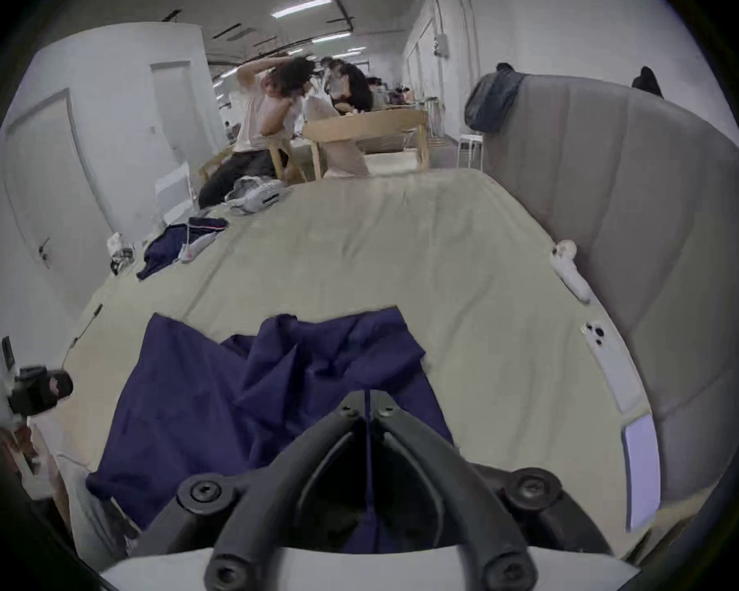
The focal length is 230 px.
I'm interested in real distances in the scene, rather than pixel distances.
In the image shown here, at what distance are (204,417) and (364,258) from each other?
38.4cm

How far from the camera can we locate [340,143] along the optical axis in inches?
30.47

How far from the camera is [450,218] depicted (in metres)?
0.52

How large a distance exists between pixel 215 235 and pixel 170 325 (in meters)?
0.41

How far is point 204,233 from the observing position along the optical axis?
63.8cm

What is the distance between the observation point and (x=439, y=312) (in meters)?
0.34

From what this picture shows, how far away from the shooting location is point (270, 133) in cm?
101.8

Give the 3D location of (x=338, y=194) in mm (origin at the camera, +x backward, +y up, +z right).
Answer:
(-712, 330, -101)

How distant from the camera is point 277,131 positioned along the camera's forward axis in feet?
3.37

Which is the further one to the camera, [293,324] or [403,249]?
[403,249]

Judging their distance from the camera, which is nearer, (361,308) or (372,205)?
(361,308)

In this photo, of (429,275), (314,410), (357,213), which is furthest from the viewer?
(357,213)

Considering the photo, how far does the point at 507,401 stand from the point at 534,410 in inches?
1.55

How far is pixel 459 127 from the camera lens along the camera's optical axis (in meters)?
2.65

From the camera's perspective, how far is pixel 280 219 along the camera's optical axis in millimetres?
642

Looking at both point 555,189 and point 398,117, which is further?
point 398,117

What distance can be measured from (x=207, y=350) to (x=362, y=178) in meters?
0.77

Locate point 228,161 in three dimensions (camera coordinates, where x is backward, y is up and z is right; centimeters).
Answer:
(-115.9, 86.2, -91.0)

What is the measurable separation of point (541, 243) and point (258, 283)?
616 millimetres

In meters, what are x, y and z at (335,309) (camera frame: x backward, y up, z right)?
(-0.366, -0.022, -0.053)

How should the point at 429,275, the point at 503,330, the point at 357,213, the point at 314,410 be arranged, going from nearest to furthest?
1. the point at 314,410
2. the point at 503,330
3. the point at 429,275
4. the point at 357,213

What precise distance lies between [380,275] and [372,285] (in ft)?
0.09

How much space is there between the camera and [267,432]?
0.738 ft
